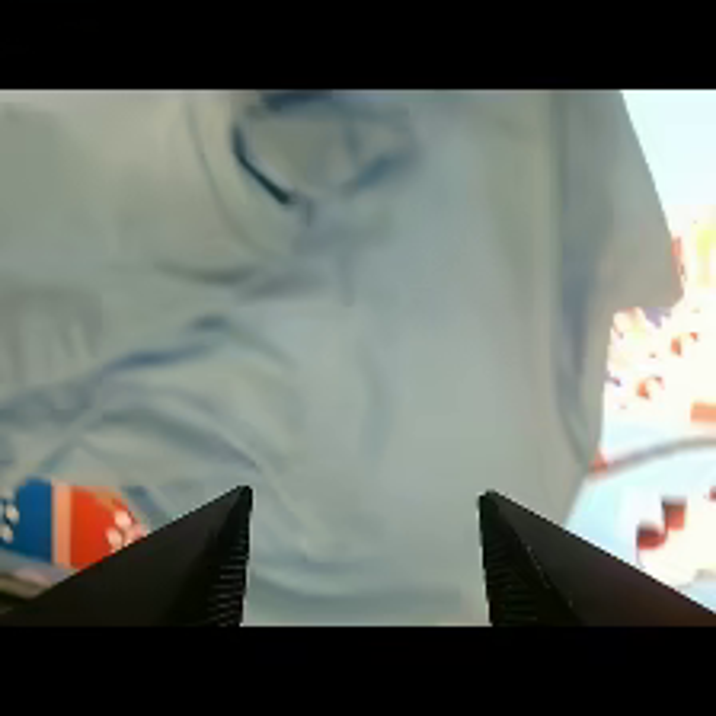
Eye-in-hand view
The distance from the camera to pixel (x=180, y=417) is 491 millimeters.
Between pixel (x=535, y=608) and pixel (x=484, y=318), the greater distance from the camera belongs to pixel (x=484, y=318).
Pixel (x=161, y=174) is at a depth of 452 millimeters.
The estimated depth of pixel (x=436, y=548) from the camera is 453 millimeters.
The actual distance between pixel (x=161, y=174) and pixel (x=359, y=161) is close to 126 millimeters.
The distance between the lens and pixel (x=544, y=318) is 399 millimeters.
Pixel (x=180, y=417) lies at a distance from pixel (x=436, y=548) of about 187 millimeters.
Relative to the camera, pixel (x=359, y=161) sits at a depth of 414 millimeters.
